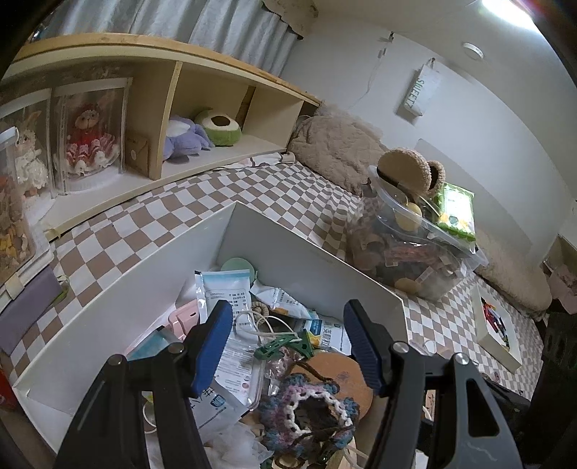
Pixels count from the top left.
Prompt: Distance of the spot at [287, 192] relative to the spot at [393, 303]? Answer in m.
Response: about 0.469 m

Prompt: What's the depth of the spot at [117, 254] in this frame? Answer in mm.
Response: about 255 mm

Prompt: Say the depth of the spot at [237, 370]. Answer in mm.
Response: about 186 mm

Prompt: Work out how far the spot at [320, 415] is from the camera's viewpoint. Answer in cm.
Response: about 14.0 cm

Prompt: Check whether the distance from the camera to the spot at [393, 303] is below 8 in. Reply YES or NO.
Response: NO

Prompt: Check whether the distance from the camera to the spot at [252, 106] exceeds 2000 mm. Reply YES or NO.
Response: NO

